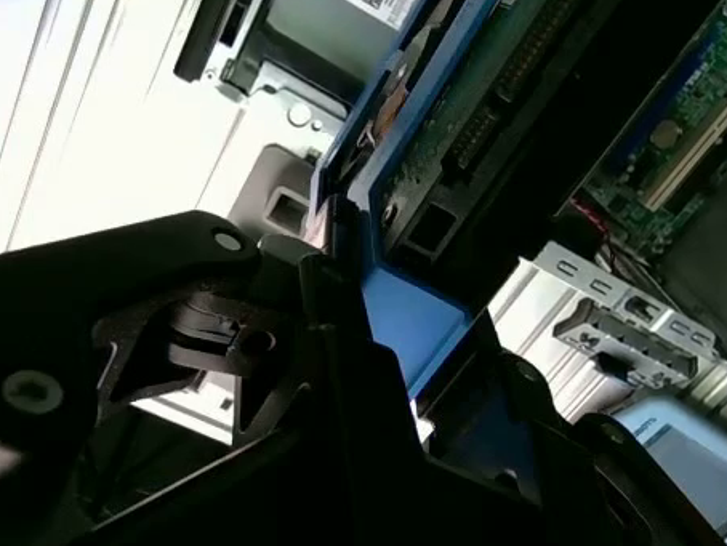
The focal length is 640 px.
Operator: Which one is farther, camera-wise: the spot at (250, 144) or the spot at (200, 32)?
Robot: the spot at (250, 144)
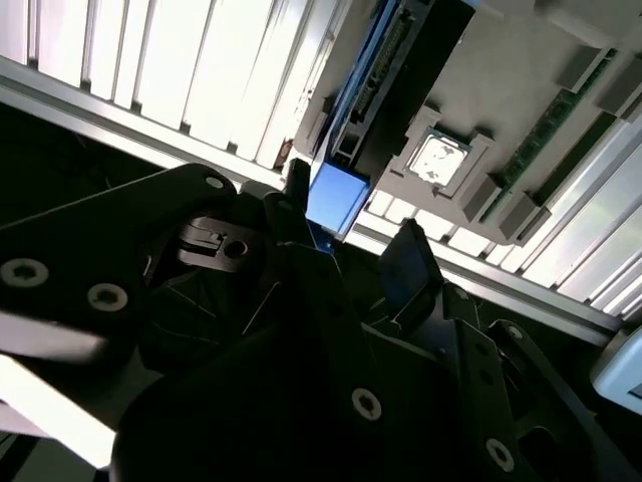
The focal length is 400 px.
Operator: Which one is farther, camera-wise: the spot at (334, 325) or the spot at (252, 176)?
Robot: the spot at (252, 176)
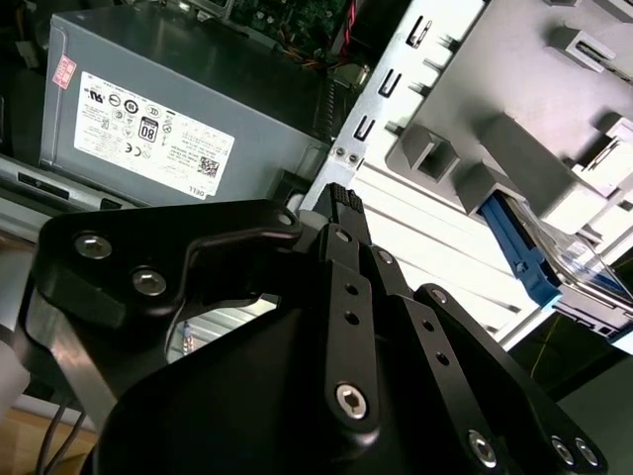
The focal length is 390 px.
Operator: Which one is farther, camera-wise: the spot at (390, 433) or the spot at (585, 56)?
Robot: the spot at (585, 56)
